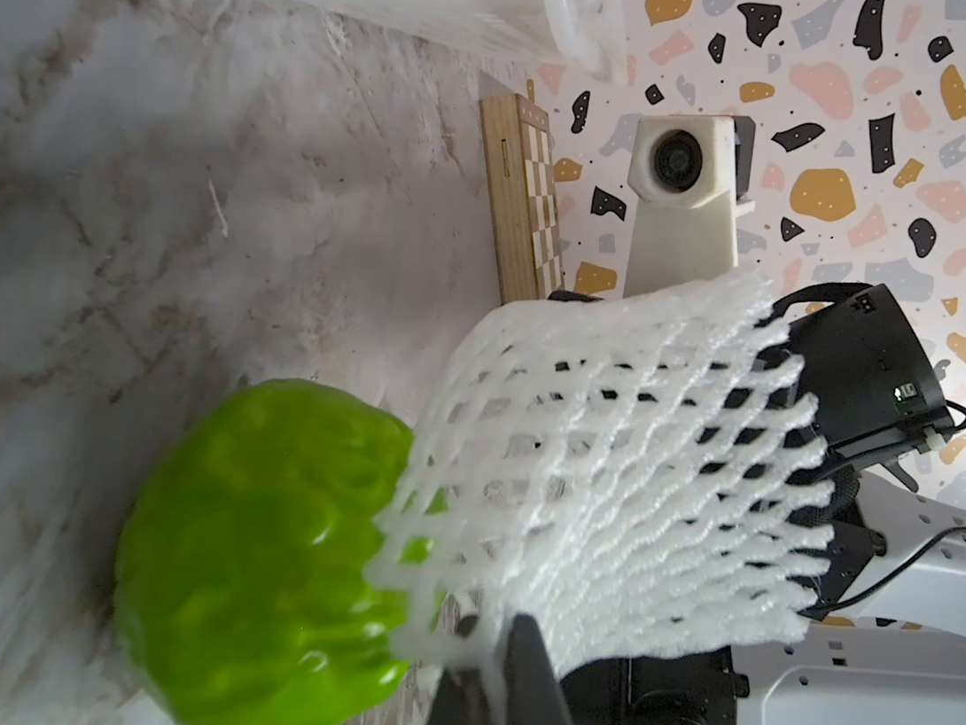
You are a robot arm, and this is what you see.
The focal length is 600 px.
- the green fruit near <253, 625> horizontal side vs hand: Left.
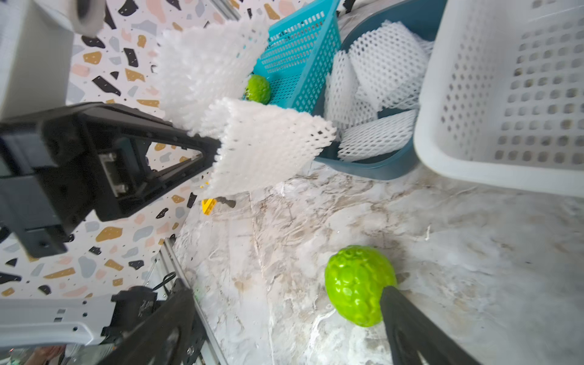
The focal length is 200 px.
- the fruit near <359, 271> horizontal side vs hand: Right.
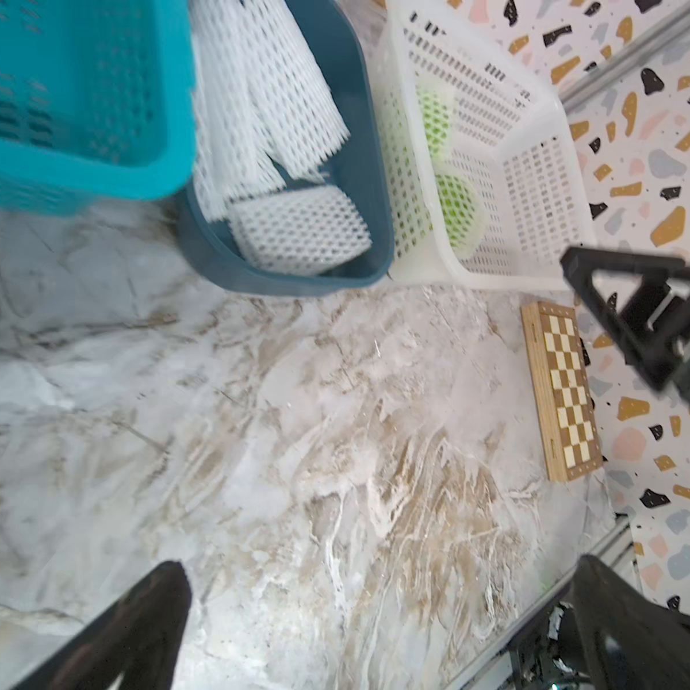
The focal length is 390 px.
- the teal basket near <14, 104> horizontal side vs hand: Left.
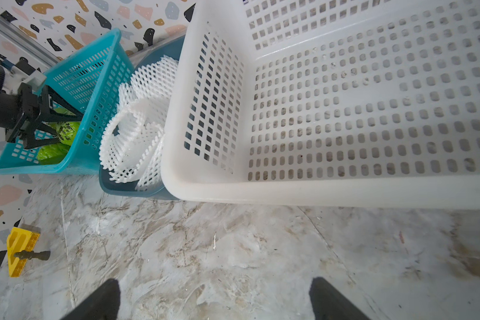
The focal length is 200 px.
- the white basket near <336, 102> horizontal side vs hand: Right.
